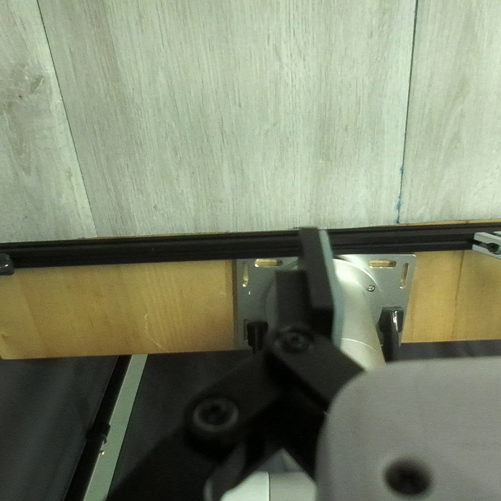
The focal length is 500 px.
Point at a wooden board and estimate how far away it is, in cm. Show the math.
Position in the image: (234, 98)
Edges: (69, 117), (405, 117)
Size in the image = 405 - 69 = 336 px
Physical size ≈ 30.4 cm
Depth = focal length * physical size / size in the image = 500 * 30.4 / 336 = 45.2 cm
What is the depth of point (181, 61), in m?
0.430
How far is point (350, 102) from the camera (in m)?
0.445
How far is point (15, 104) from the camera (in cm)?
45.0
